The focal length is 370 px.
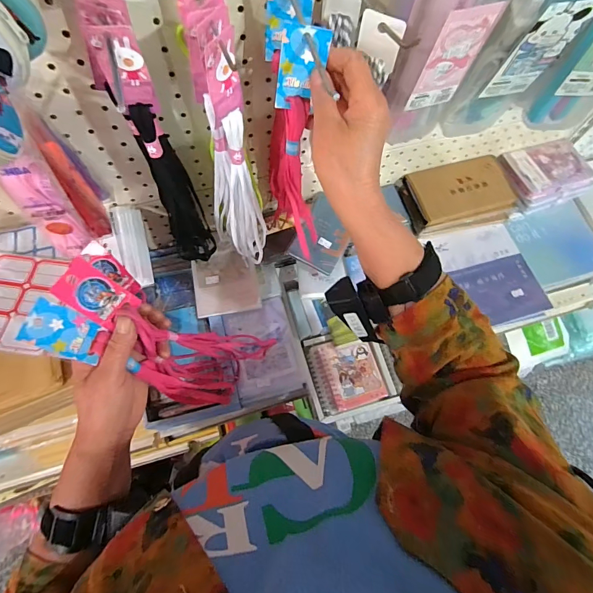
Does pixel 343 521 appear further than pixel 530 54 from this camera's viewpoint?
No

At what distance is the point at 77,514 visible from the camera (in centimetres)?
33.6

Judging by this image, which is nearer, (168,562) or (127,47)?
(168,562)

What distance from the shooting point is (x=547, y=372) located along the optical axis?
4.758 feet

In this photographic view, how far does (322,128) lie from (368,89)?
4.5cm

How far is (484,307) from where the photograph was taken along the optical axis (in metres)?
0.638

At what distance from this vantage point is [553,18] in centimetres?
29.2

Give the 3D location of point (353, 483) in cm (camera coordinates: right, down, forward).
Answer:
(4.5, 15.0, 29.3)

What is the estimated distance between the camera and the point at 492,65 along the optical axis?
0.347 m

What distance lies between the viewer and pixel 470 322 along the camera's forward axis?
332mm

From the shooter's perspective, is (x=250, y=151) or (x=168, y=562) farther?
(x=250, y=151)

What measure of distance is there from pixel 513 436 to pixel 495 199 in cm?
49.6

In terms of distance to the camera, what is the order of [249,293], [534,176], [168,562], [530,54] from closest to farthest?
[168,562] < [530,54] < [249,293] < [534,176]

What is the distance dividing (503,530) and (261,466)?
7.48 inches

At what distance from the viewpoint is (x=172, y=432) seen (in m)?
0.607

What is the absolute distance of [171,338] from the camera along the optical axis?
399mm

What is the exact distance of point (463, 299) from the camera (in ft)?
1.113

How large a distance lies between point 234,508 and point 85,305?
217 millimetres

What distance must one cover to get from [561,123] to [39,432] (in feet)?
2.558

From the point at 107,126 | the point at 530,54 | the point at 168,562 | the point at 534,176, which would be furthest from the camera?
the point at 534,176

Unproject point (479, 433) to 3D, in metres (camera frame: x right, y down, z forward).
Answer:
(0.143, 0.107, 0.286)

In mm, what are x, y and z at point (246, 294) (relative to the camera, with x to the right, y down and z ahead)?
(-79, -2, 573)

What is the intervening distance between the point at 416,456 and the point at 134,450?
476 millimetres
